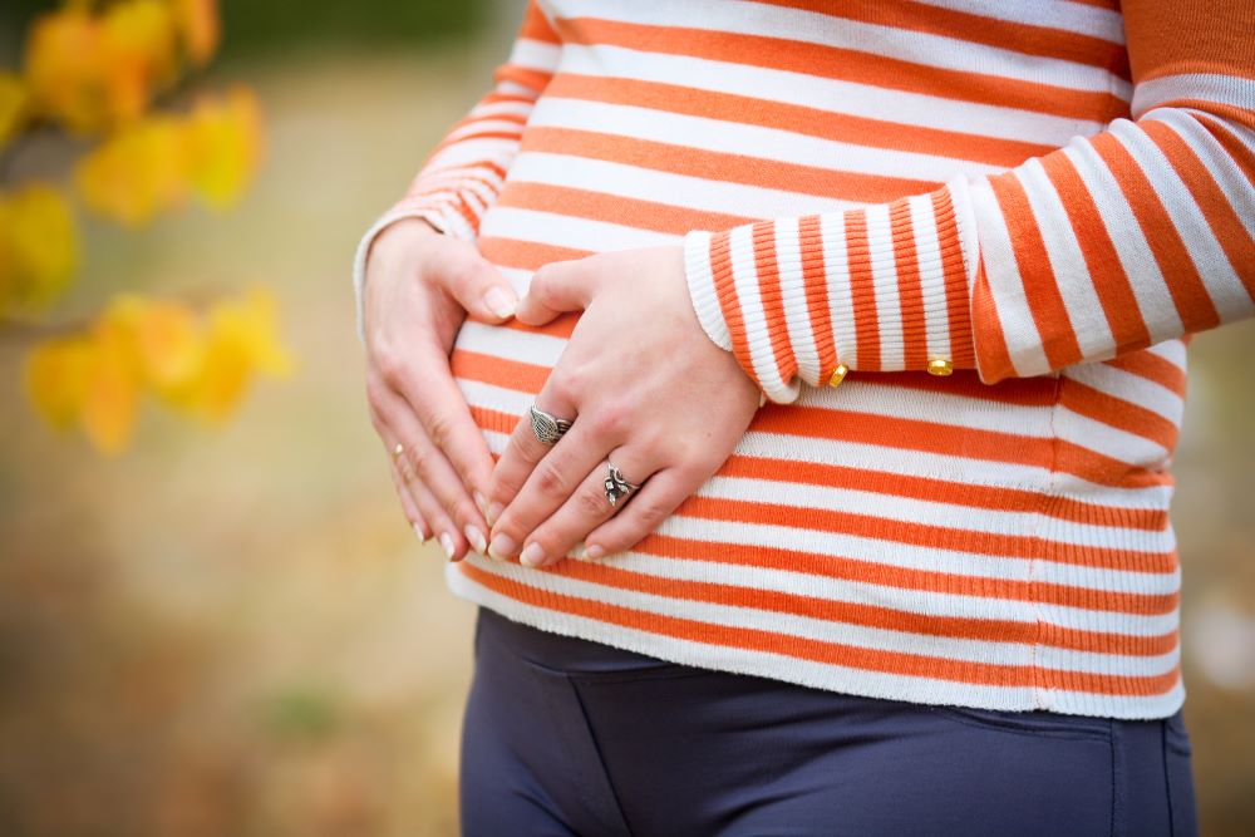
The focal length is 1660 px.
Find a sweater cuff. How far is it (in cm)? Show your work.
Position in the image: (840, 290)
Edge pixels: (694, 308), (973, 272)
Apparent size = sqrt((973 - 694)^2 + (308 - 272)^2) = 281 px
True size ≈ 12.5 cm
Depth = focal length * true size / apparent size = 1660 * 12.5 / 281 = 73.8 cm
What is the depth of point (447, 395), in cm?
82.9
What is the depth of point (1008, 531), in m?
0.755
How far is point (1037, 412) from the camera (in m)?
0.761
